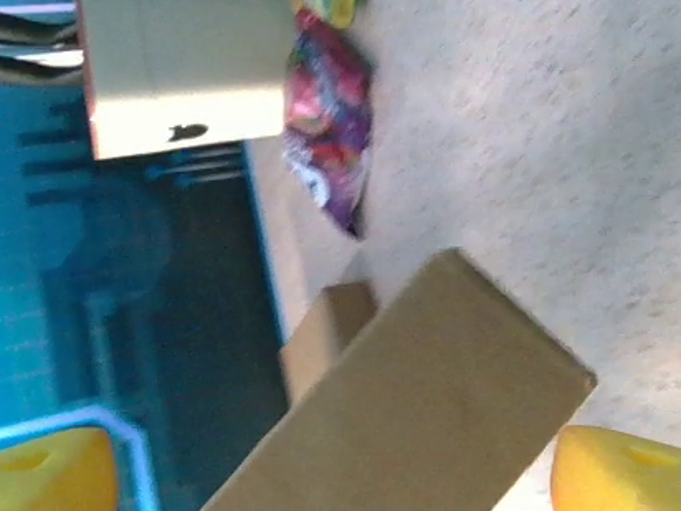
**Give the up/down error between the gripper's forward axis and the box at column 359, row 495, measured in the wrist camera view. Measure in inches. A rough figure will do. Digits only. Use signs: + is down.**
+1

